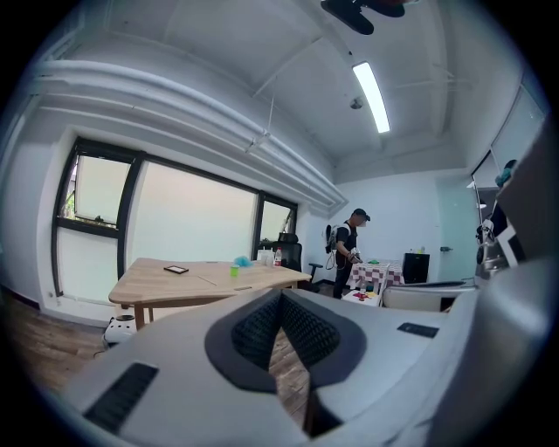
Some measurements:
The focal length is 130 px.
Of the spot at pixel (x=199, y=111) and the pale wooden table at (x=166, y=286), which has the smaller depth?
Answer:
the pale wooden table at (x=166, y=286)
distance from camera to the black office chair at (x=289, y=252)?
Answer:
1.98 m
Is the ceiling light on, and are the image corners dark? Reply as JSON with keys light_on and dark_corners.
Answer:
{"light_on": true, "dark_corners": true}
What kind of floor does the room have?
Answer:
The room has a brown wood-look floor.
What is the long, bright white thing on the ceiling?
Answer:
It is a ceiling light that is switched on.
